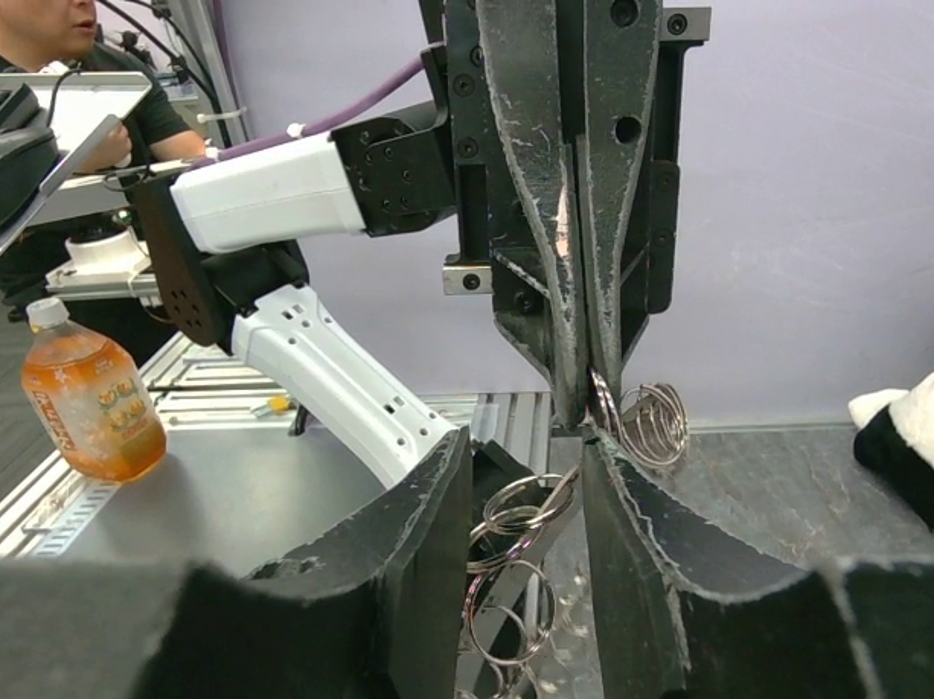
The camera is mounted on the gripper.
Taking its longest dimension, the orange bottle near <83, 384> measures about 203mm.
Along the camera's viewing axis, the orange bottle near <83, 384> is 642mm out.
